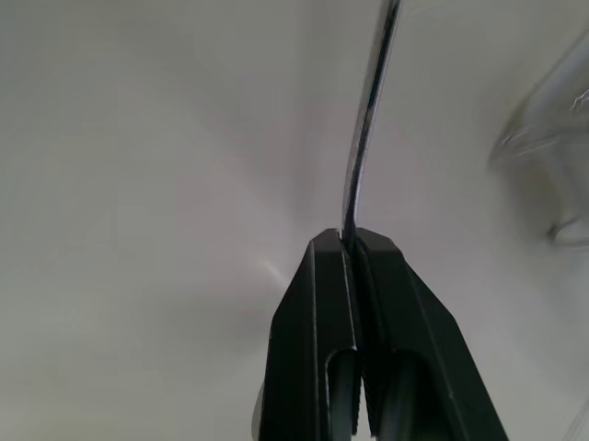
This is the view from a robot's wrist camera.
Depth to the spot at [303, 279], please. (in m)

0.071

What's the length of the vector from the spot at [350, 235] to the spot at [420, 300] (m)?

0.024

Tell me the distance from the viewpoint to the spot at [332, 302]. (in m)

0.066

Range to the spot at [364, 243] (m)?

0.079

